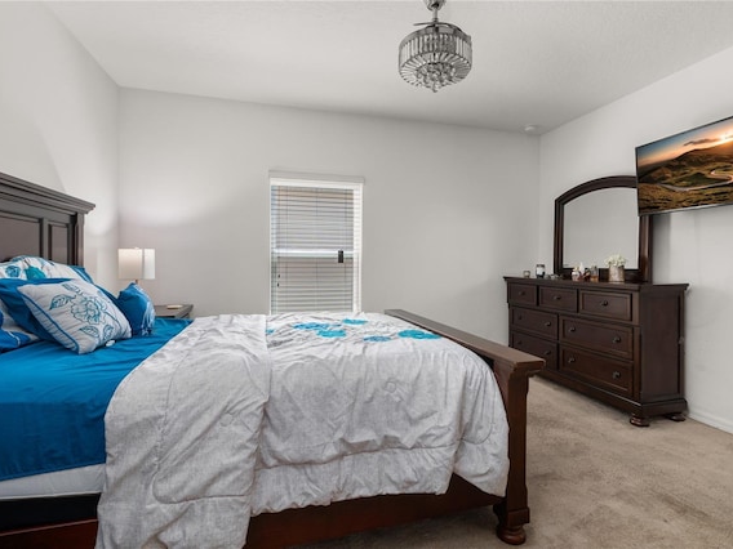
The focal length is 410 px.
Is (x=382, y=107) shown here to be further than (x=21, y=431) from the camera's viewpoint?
Yes

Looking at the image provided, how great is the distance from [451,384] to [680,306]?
250cm

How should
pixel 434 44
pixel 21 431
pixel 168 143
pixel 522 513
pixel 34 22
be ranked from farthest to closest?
pixel 168 143 → pixel 34 22 → pixel 434 44 → pixel 522 513 → pixel 21 431

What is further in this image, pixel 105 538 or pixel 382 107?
pixel 382 107

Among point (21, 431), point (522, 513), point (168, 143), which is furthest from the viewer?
point (168, 143)

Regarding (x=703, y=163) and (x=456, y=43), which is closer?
(x=456, y=43)

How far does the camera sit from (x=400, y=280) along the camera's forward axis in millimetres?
4331

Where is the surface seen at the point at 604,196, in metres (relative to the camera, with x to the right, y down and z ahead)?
(2.28, -0.74, 3.78)

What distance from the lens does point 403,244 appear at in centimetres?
433

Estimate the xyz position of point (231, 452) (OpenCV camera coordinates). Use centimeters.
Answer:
(-43, 57, 131)

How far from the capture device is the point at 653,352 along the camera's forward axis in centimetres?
291

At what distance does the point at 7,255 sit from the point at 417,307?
3.29 m

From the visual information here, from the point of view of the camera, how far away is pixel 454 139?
446cm

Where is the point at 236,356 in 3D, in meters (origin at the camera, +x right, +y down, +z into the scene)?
(-0.48, 0.30, 1.53)

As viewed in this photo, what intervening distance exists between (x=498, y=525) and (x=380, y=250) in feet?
9.60

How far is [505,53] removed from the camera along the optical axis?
9.49 feet

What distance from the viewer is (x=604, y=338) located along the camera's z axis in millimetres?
3152

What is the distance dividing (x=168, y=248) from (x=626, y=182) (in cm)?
416

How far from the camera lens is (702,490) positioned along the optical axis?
1.98 metres

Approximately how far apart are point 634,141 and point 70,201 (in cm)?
438

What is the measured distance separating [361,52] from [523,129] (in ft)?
7.83

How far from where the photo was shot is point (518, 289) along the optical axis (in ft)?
14.0

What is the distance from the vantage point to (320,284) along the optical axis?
13.8 ft
